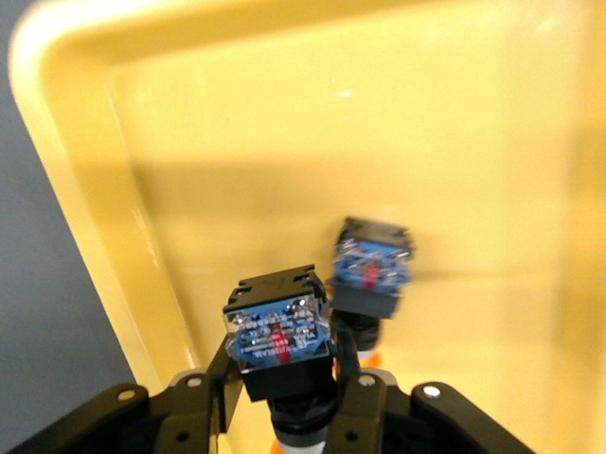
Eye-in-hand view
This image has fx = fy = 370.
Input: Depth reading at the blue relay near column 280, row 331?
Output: 127 millimeters.
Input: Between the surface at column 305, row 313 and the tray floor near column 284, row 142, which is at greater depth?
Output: The tray floor near column 284, row 142.
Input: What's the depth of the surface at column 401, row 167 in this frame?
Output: 179 millimeters.
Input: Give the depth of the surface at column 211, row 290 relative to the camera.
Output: 217 millimeters.
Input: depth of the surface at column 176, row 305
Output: 221 millimeters.
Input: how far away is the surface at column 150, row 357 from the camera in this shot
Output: 209 millimeters.
